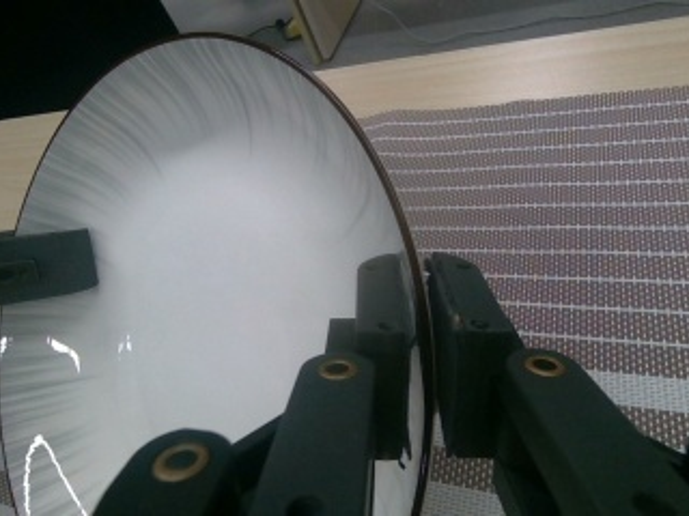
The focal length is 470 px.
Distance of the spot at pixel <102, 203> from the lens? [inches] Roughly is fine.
Approximately 7 in.
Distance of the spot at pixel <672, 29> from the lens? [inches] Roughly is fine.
Approximately 10 in.
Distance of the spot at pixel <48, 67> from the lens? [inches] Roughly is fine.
Approximately 38 in.
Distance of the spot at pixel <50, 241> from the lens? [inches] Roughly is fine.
Approximately 7 in.
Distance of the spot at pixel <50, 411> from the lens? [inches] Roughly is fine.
Approximately 7 in.
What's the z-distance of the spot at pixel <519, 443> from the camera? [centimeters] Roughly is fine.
Approximately 7 cm.
